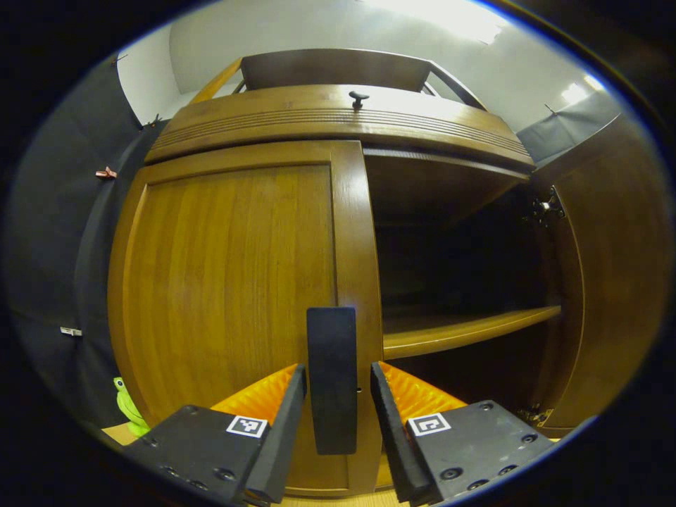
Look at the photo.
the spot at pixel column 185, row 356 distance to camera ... 14.9 centimeters
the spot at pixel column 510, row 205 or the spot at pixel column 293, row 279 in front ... the spot at pixel column 293, row 279
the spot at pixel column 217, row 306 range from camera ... 16.6 centimeters
